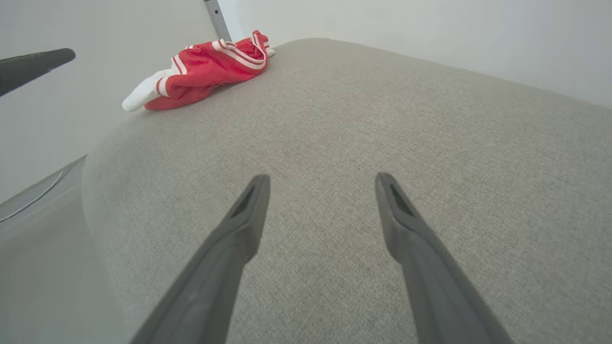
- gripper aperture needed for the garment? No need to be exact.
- The garment is approximately 8 cm in width.
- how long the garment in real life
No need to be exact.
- The longest side of the garment is approximately 26 cm.
